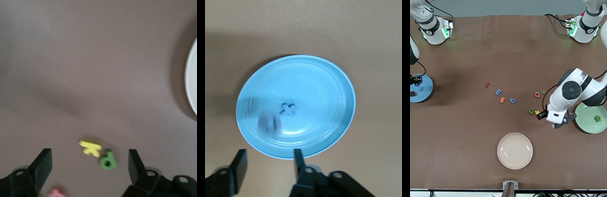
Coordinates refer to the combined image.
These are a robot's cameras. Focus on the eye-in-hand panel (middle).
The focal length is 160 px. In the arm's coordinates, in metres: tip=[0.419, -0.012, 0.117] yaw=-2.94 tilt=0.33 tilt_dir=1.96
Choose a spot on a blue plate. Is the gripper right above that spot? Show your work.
Blue plate: pixel (328, 86)
Spot straight below the gripper: (268, 105)
Error right in the image ≈ 0.101 m
Error up in the image ≈ 0.029 m
Image right, in the arm's axes = (cos(yaw), sin(yaw)) = (cos(-2.94), sin(-2.94)) = (-0.980, -0.200)
Image up, in the arm's axes = (-sin(yaw), cos(yaw)) = (0.200, -0.980)
Move = error right * image right + error up * image up = 0.101 * (-0.980, -0.200) + 0.029 * (0.200, -0.980) = (-0.093, -0.049) m
Target = tip + move = (0.419, -0.012) + (-0.093, -0.049) = (0.326, -0.061) m
Length of the move = sqrt((-0.093)^2 + (-0.049)^2) = 0.105 m
Lined up (within 0.02 m)? 0.105 >= 0.02, so no
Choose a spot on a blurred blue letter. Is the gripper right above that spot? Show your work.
Blurred blue letter: pixel (288, 110)
Spot straight below the gripper: (268, 105)
Error right in the image ≈ 0.034 m
Error up in the image ≈ -0.009 m
Image right, in the arm's axes = (cos(yaw), sin(yaw)) = (cos(-2.94), sin(-2.94)) = (-0.980, -0.200)
Image up, in the arm's axes = (-sin(yaw), cos(yaw)) = (0.200, -0.980)
Move = error right * image right + error up * image up = 0.034 * (-0.980, -0.200) + (-0.009) * (0.200, -0.980) = (-0.035, 0.002) m
Target = tip + move = (0.419, -0.012) + (-0.035, 0.002) = (0.384, -0.010) m
Length of the move = sqrt((-0.035)^2 + 0.002^2) = 0.035 m
Lined up (within 0.02 m)? 0.035 >= 0.02, so no
